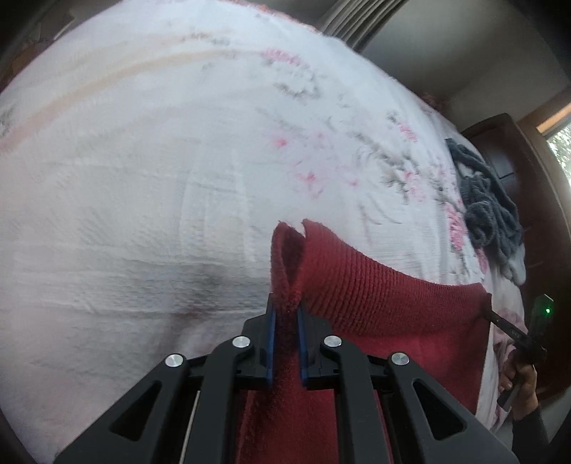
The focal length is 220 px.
Point (402, 78) from point (396, 79), distance? In meters, please. Format: JSON -> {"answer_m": 0.050}
Point (244, 355) from point (185, 133), distance? In meters, please. Format: JSON -> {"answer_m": 0.210}
Point (306, 80) from point (257, 278), distance? In meters, please. Format: JSON -> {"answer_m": 0.397}
distance from camera to point (402, 78)? In meters, please. Format: JSON -> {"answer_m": 1.089}
Point (257, 278) is it farther from camera than point (306, 80)? Format: JSON -> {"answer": false}
quick check: point (185, 133) or point (396, 79) closer to cam? Format: JSON -> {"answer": "point (185, 133)"}
What's farther from the viewpoint: point (244, 355) or point (432, 262)? Format: JSON -> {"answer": "point (432, 262)"}
